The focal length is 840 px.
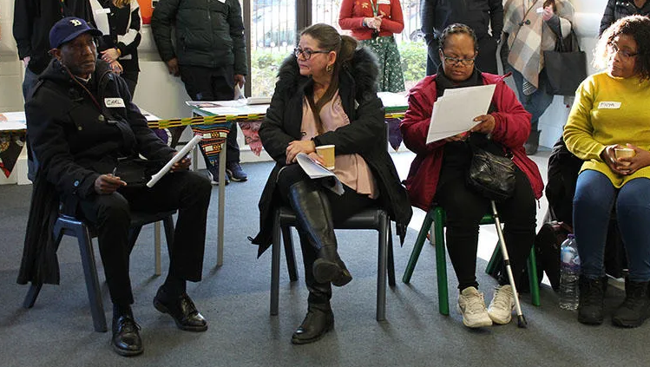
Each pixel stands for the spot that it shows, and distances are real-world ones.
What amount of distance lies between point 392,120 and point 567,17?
301cm

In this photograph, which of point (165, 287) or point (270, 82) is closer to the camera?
point (165, 287)

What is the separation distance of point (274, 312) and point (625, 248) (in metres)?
1.34

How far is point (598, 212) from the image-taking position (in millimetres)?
3136

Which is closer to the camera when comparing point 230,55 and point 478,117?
point 478,117

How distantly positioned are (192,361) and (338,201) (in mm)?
768

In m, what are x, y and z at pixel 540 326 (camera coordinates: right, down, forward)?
(0.79, 0.53, 3.10)

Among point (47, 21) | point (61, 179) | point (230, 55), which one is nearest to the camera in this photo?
point (61, 179)

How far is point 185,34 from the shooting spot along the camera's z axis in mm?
5500

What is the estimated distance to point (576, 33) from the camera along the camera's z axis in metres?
6.50

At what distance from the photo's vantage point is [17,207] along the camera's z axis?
4766 millimetres

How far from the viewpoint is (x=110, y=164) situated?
3.13 m

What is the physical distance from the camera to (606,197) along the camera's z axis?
10.3ft

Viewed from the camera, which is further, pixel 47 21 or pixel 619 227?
pixel 47 21

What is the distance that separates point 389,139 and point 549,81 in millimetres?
2698

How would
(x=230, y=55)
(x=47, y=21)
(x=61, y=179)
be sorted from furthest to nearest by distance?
(x=230, y=55)
(x=47, y=21)
(x=61, y=179)

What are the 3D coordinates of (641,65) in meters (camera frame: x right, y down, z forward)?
(1.20, -0.45, 3.21)

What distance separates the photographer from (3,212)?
15.2 feet

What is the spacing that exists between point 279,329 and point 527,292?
106 centimetres

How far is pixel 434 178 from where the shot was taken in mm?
3265

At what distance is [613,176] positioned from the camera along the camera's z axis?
10.5 ft

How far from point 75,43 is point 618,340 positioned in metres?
2.21

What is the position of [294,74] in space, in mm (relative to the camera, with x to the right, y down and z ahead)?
(-118, -423, 3262)
